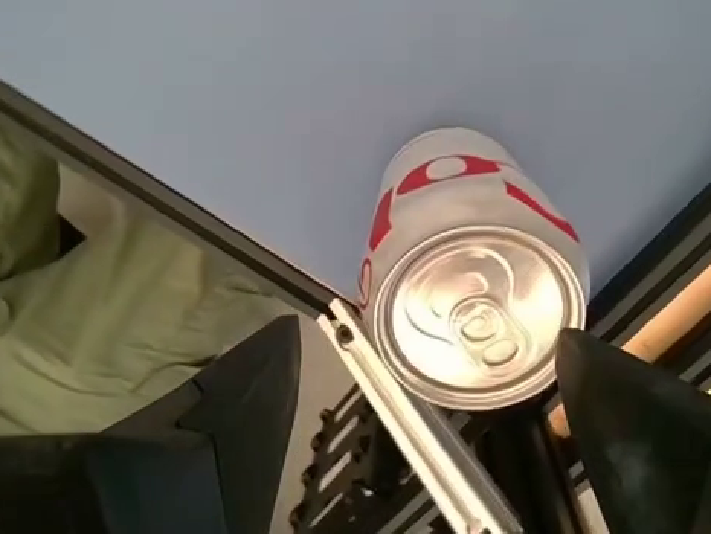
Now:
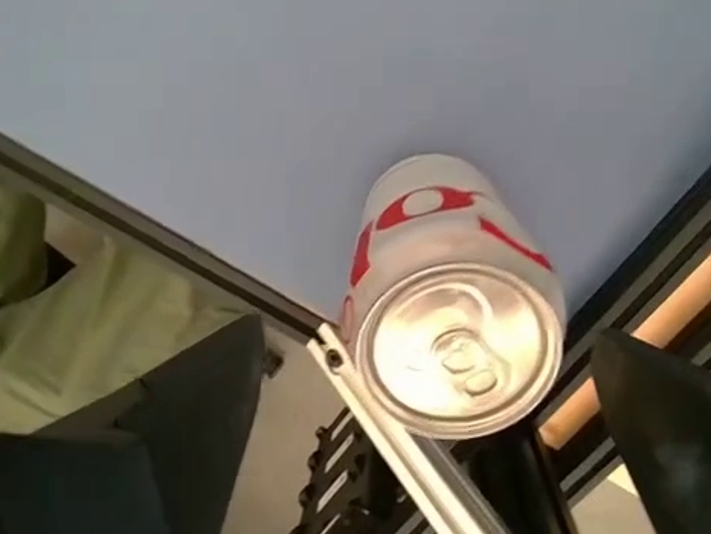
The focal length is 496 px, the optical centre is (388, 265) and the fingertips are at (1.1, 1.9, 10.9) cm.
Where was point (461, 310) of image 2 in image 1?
[483, 275]
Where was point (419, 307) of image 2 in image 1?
[440, 271]
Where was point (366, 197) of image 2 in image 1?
[385, 168]
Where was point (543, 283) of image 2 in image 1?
[569, 250]
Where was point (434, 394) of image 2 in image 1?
[450, 363]
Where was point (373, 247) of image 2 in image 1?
[394, 210]
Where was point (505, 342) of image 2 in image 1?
[527, 310]
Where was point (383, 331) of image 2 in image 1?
[402, 295]
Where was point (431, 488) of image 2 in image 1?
[437, 465]
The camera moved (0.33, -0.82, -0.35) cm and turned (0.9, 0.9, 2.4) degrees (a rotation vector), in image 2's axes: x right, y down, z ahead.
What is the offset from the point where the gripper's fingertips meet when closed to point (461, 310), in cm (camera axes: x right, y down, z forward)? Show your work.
Same point in image 1: (483, 275)
Lens distortion: small
With the camera's turn undone = (483, 275) rotated by (-0.9, -0.9, -2.4) degrees = (475, 279)
Parallax in y = 279 - 310 = -31 px
Pixels from centre = 279 - 265 = 14 px
Depth = (focal length * move down - pixels from centre * move ahead) / parallax = (496 * (-0.82) - 14 * (-0.35)) / (-31) = (-406.72 - (-4.9)) / (-31) = -401.82 / (-31) = 13.0 cm
Right of the camera = (x - centre x) * depth / focal length = (461 - 388) * 13.0 / 496 = 1.9 cm
Down from the camera = (y - centre y) * depth / focal length = (310 - 265) * 13.0 / 496 = 1.2 cm
Offset = (right, down, depth) - fingertips = (1.9, 1.2, 13.0) - (1.1, 1.9, 10.9) = (0.8, -0.7, 2.1) cm
If I closed now, would that point be between the fingertips? no
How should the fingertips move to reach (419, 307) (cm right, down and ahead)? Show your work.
Same point in image 1: (440, 271)
Lens distortion: small
With the camera's turn undone = (440, 271) rotated by (-0.9, -0.9, -2.4) degrees = (433, 277)
Parallax in y = 277 - 307 = -30 px
Pixels from centre = 277 - 265 = 12 px
Depth = (focal length * move down - pixels from centre * move ahead) / parallax = (496 * (-0.82) - 12 * (-0.35)) / (-30) = (-406.72 - (-4.2)) / (-30) = -402.52 / (-30) = 13.4 cm
Right of the camera = (x - centre x) * depth / focal length = (419 - 388) * 13.4 / 496 = 0.8 cm
Down from the camera = (y - centre y) * depth / focal length = (307 - 265) * 13.4 / 496 = 1.1 cm
Offset = (right, down, depth) - fingertips = (0.8, 1.1, 13.4) - (1.1, 1.9, 10.9) = (-0.3, -0.8, 2.5) cm
If I closed now, would that point be between the fingertips? no
